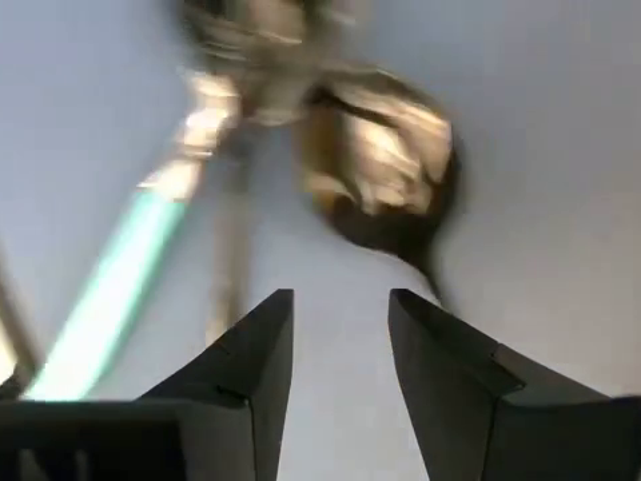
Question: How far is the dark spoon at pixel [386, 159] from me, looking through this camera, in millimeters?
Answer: 112 millimeters

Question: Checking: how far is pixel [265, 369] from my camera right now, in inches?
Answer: 2.6 inches

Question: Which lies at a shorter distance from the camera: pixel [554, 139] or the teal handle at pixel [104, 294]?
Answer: pixel [554, 139]

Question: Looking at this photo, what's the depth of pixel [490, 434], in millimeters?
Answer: 63 millimeters

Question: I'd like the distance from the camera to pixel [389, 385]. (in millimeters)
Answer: 140 millimeters

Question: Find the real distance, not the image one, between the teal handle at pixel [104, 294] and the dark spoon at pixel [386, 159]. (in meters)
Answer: 0.101 meters

